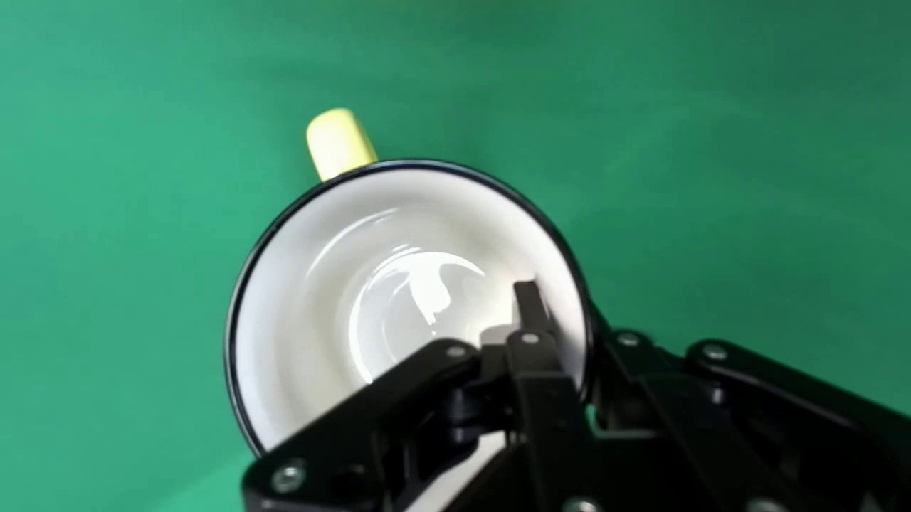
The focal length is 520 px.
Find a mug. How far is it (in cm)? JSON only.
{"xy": [390, 258], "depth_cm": 17.6}
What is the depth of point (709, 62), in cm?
25.1
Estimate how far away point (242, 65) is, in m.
0.234
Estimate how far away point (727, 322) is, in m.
0.309
